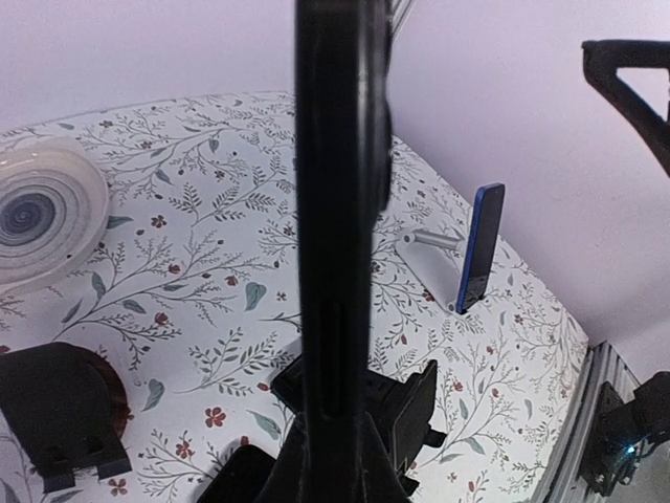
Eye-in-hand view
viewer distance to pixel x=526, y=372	39 centimeters
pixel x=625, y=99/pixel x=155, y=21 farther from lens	pixel x=155, y=21
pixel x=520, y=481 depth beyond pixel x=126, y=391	6 centimeters
